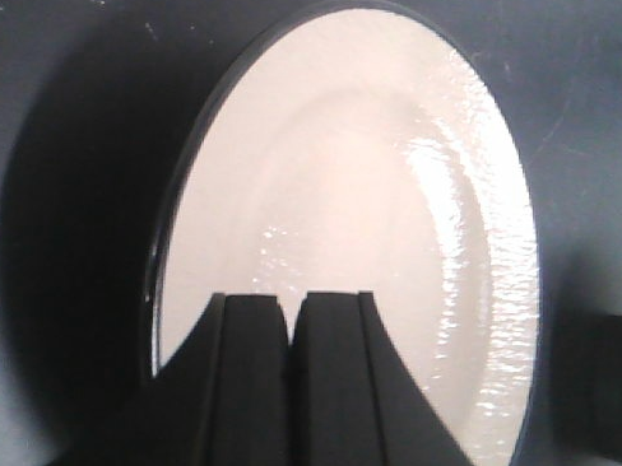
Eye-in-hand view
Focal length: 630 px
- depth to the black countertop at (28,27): 19.2 centimetres
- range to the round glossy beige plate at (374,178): 27.0 centimetres
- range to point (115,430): 7.3 centimetres
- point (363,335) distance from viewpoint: 9.6 centimetres
